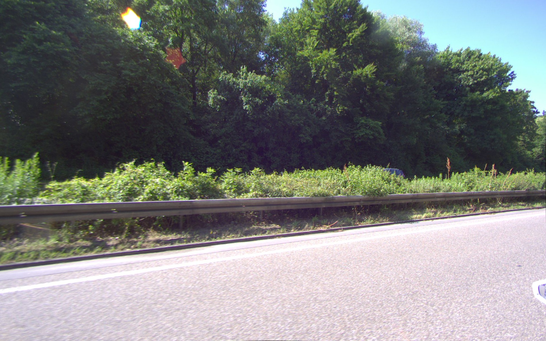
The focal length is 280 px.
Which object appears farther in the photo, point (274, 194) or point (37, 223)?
point (274, 194)

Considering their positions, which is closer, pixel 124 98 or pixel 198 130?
pixel 124 98

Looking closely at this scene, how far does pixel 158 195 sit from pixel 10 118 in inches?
810

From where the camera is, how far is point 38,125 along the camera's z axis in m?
17.8

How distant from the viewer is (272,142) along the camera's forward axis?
24.9 metres

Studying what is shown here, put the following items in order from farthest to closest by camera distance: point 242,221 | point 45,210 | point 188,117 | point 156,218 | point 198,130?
point 198,130 > point 188,117 > point 242,221 > point 156,218 > point 45,210

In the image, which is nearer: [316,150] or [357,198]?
[357,198]

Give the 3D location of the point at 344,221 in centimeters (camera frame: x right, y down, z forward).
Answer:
(197, 132, 789)

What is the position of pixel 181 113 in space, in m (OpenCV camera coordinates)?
(-8.15, -4.95, 24.25)

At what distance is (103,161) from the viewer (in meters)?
20.6

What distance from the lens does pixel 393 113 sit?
117 ft

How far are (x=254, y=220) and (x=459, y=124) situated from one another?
46.7m

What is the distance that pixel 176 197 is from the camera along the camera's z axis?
6.12 meters

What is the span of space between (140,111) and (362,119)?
20.4 metres

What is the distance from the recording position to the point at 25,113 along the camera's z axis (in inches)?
729

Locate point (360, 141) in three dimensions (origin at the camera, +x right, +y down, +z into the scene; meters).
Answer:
(10.44, -3.67, 34.22)

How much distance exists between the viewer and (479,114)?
4225 cm

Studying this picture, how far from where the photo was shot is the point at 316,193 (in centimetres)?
779

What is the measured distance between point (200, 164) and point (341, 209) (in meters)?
16.4

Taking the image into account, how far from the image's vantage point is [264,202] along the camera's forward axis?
702cm

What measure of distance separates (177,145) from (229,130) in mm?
4672

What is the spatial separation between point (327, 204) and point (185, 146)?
56.6 feet

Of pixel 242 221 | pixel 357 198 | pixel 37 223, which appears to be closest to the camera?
pixel 37 223
